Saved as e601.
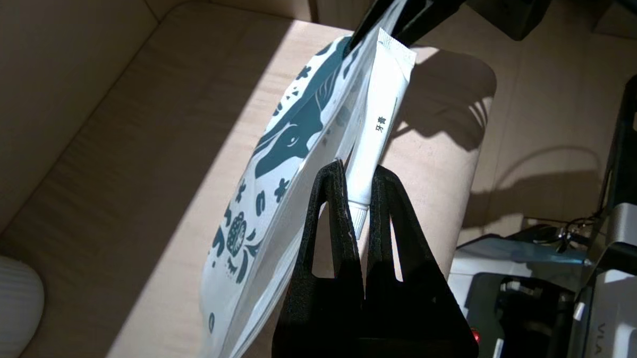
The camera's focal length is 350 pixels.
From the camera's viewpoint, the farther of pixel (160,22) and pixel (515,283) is pixel (515,283).
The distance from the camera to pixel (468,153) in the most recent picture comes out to 29 cm.
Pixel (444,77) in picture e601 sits 31 cm from the camera.
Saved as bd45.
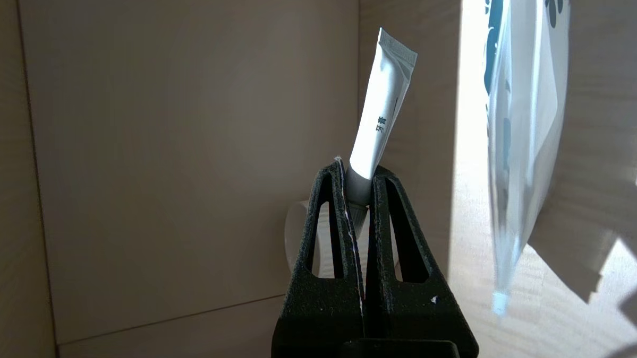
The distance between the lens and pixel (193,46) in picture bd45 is 35 cm.
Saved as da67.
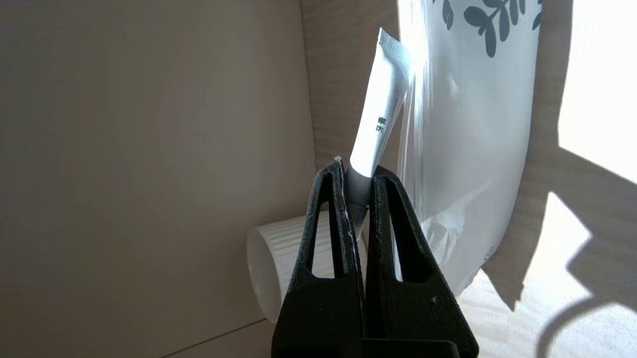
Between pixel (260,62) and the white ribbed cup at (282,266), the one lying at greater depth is pixel (260,62).
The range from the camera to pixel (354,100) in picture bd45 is 44 cm.
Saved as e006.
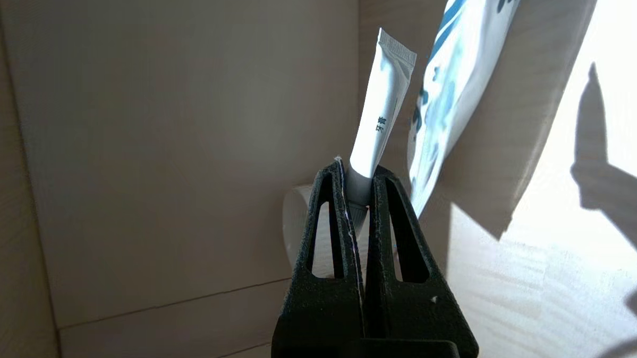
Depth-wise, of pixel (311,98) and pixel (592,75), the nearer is pixel (592,75).
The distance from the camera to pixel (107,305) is 35 cm.
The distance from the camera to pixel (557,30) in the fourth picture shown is 21 cm.
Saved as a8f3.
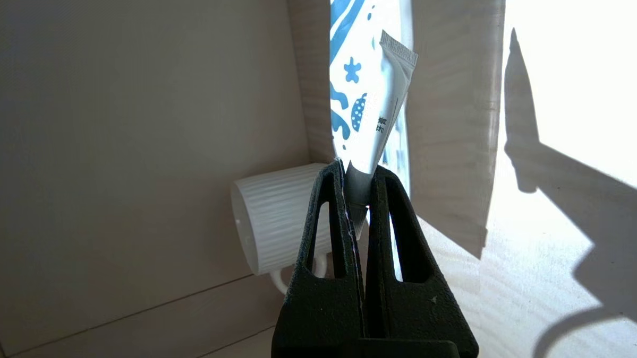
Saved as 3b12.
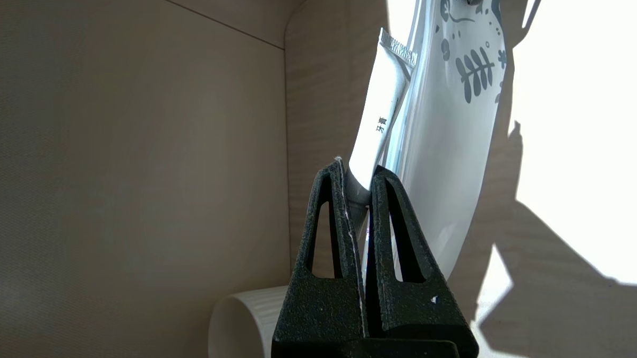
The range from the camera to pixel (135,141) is 31 cm.
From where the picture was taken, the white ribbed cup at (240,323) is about 29 cm away.
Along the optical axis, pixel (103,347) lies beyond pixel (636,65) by 8 cm.
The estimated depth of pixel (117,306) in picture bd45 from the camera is 35 cm.
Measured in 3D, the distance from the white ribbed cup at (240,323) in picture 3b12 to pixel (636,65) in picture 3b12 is 33 cm.
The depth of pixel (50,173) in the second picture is 32 cm.
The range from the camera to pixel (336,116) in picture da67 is 36 cm.
